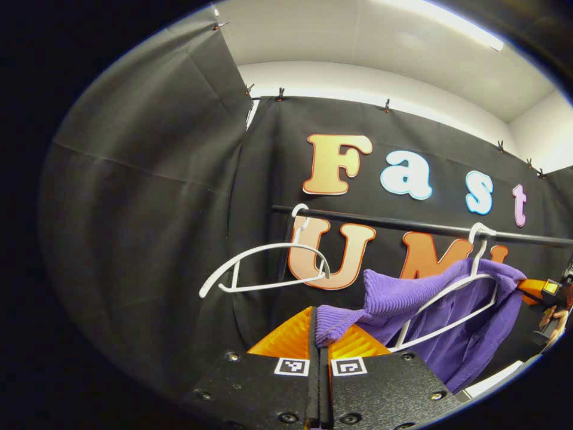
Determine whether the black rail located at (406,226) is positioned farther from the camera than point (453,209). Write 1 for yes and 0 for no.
0
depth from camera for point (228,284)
74.0 centimeters
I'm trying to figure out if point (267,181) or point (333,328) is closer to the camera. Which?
Point (333,328)
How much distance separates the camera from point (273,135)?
81.7 centimeters
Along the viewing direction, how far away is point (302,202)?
70.6 centimeters
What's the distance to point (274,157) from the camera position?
79.1 centimeters
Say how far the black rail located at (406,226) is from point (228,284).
72.8 centimeters
